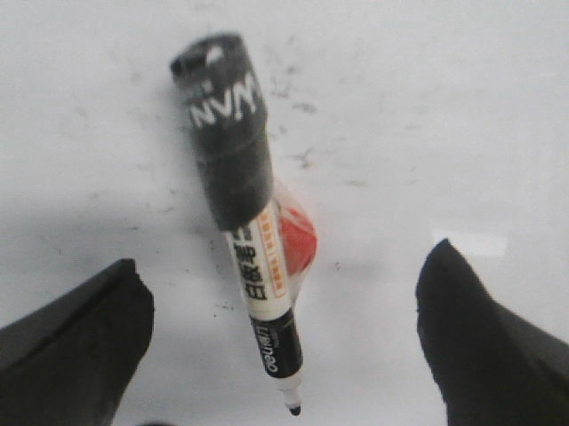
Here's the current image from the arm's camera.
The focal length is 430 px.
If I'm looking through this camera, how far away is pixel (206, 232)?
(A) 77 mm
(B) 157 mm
B
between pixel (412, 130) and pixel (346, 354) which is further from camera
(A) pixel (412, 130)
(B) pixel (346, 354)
B
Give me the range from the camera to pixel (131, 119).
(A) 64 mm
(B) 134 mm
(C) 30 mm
B
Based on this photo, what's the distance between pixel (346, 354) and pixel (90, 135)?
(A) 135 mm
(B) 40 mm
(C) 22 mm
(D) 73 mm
A
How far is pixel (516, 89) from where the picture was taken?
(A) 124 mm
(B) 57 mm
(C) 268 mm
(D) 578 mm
A
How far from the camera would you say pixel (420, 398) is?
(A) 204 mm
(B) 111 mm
A
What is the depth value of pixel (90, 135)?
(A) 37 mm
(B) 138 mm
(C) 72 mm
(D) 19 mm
B
